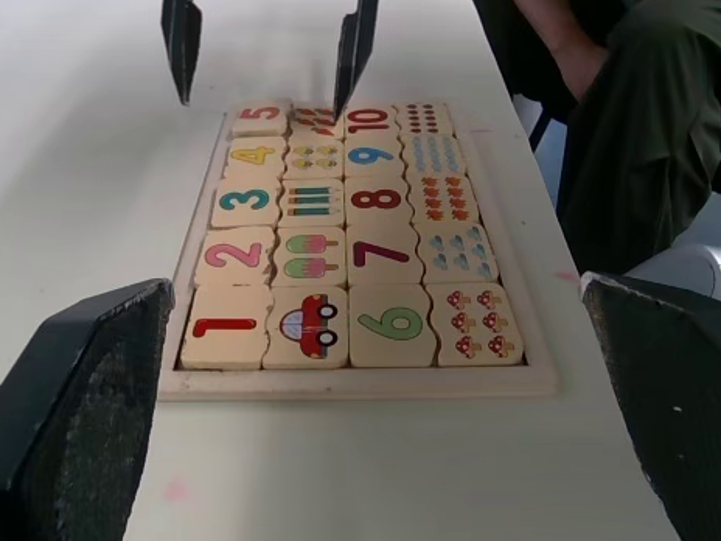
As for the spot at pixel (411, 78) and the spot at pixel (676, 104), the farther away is the spot at pixel (676, 104).
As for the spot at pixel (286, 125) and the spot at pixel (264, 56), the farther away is the spot at pixel (264, 56).
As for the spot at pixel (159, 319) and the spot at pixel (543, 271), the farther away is the spot at pixel (543, 271).
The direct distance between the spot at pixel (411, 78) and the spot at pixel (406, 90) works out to 1.8 cm.
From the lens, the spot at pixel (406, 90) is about 36.5 cm away.
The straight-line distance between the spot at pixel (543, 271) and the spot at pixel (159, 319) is 18.2 cm.
